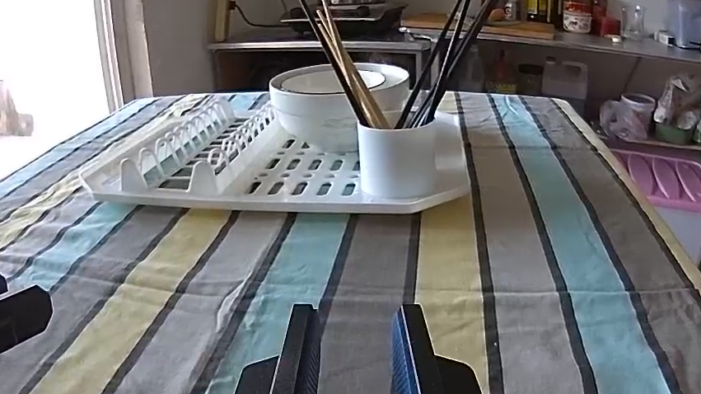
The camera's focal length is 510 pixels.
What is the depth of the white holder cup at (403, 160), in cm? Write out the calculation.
Actual size ≈ 6.4 cm
Opposite edges: (360, 163), (435, 159)
Size in pixels = √((435 - 360)² + (163 - 159)²) = 75 px
Depth = focal length · actual size / size in pixels = 510 · 6.4 / 75 = 43.5 cm
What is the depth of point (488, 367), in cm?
26.0
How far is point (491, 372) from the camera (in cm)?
25.5
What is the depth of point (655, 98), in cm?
156.9
